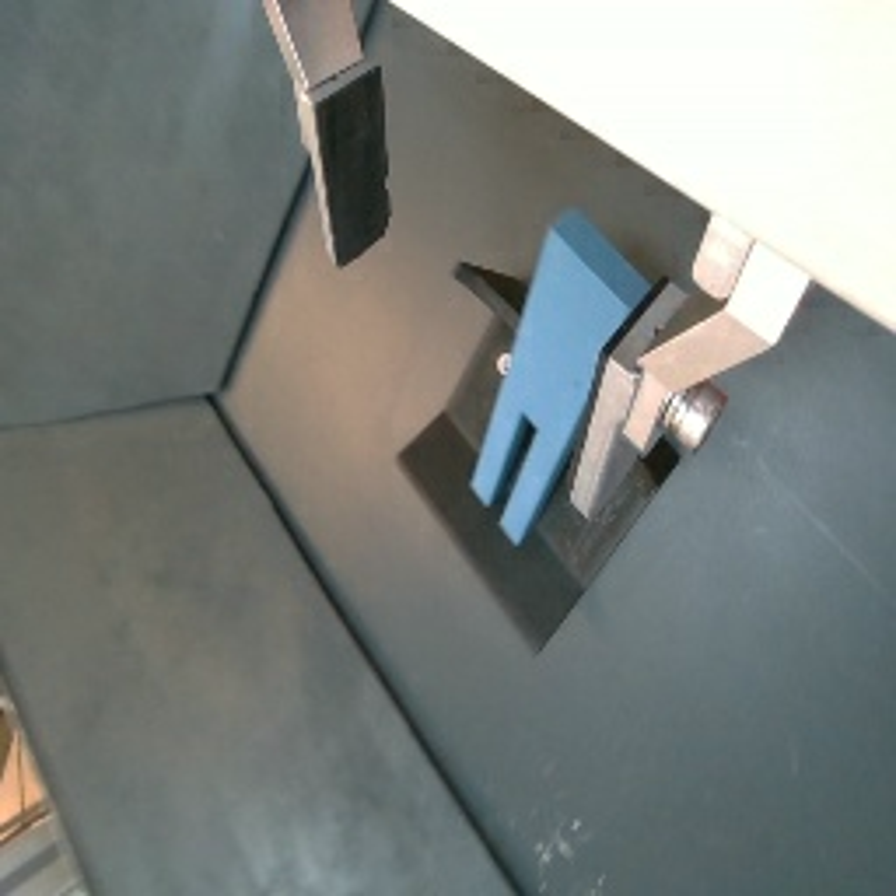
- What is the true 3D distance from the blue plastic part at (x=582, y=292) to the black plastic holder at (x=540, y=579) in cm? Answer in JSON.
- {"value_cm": 14.8}
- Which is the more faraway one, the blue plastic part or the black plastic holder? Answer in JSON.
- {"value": "black plastic holder"}
